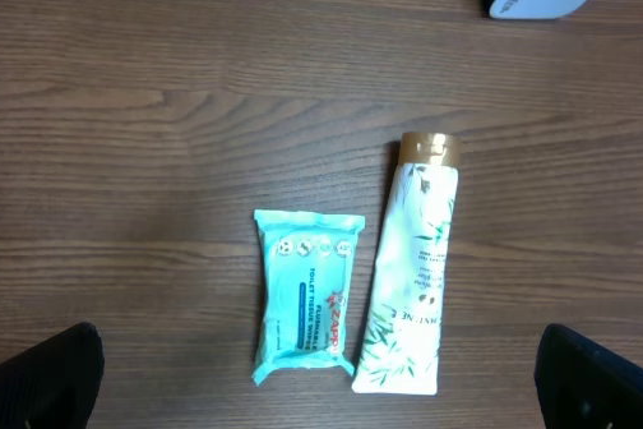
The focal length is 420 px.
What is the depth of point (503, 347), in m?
0.361
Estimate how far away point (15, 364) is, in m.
0.071
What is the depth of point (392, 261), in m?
0.334
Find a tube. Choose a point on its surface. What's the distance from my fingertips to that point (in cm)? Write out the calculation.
Where the fingertips would meet: at (308, 347), depth ≈ 9.5 cm
Tube: at (402, 335), depth ≈ 31.6 cm
Forward = object depth - fingertip depth = 31.6 - 9.5 = 22.1 cm
Right of the fingertips ≈ 7.0 cm
Down from the fingertips ≈ 6.9 cm
Total distance = √(forward² + right² + down²) = √(22.1² + 7.0² + 6.9²) = 24.2 cm
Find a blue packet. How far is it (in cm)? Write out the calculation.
Location: (308, 239)
Edge pixels: (308, 368), (309, 212)
Size in pixels = √((309 - 308)² + (368 - 212)²) = 156 px
Actual size ≈ 11.8 cm
Depth = focal length · actual size / size in pixels = 420 · 11.8 / 156 = 31.8 cm
